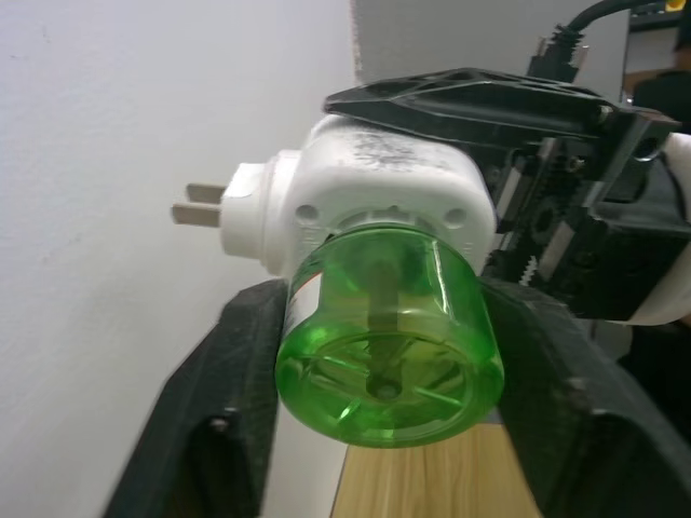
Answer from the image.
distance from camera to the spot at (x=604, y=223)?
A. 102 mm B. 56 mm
A.
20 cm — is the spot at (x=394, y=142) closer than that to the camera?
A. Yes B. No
A.
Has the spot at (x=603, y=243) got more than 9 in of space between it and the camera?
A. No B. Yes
A.
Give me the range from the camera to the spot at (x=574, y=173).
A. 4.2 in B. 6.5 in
A.
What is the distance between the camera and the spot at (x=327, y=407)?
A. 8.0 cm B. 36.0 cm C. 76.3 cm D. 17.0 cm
A.
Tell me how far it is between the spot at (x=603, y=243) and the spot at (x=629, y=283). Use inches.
0.7 in
